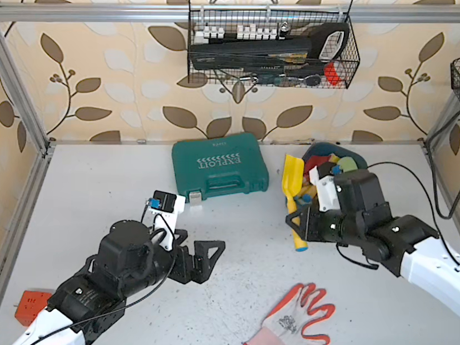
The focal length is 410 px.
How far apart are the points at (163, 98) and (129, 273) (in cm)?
66.5
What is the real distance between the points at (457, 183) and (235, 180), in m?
0.658
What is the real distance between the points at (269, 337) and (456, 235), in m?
0.562
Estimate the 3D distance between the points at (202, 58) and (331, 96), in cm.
46.2
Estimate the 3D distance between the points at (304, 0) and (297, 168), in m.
0.384
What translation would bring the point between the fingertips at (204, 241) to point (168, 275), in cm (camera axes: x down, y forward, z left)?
4.2, -8.8, 5.7
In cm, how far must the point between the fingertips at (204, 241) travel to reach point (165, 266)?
12.1
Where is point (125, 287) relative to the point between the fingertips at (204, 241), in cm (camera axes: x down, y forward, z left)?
4.5, -15.6, 11.2
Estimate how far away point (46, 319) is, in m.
0.519
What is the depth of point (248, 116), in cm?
120.0
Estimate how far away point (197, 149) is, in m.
1.165
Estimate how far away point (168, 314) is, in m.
0.904
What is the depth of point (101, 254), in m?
0.561
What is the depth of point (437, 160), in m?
1.261
